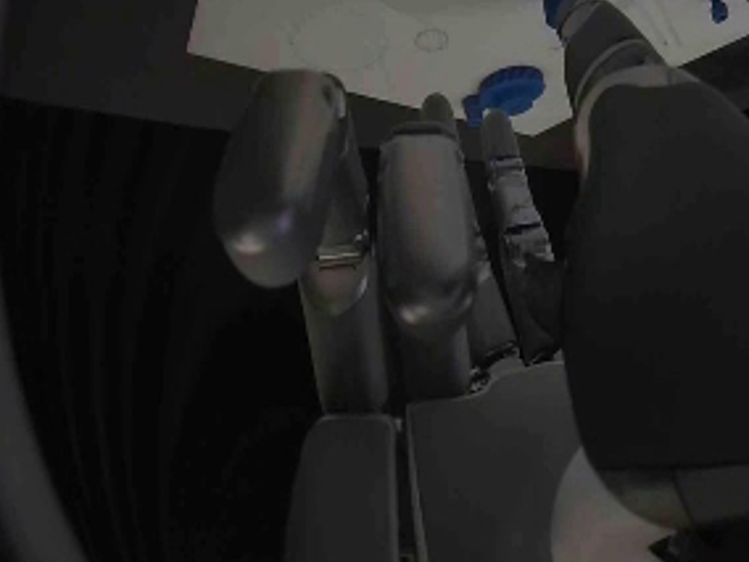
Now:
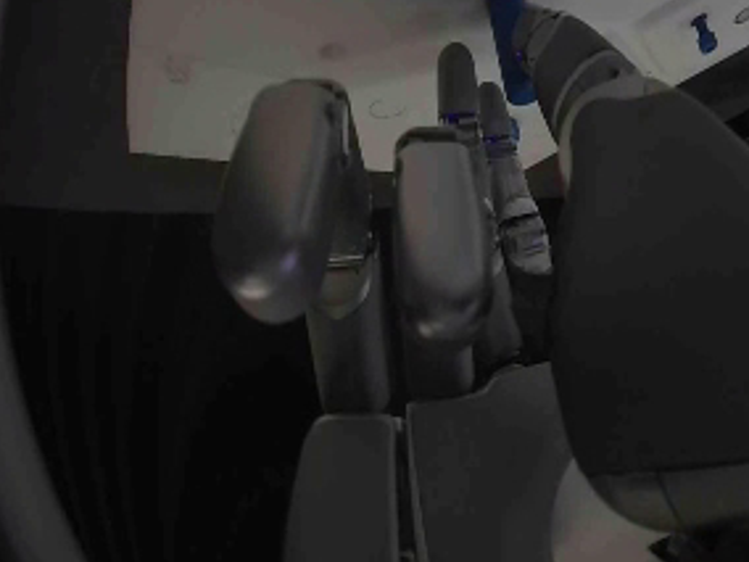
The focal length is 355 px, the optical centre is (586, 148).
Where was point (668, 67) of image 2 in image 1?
[685, 38]
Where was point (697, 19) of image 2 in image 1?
out of view
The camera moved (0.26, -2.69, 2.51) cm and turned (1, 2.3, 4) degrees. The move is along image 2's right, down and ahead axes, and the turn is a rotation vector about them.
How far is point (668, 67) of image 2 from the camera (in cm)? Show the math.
In image 1: (685, 38)
Lens distortion: too large to triangulate
Depth ≈ 30.5 cm
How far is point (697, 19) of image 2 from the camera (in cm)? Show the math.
In image 1: out of view, so can't triangulate
Depth ≈ 23.0 cm
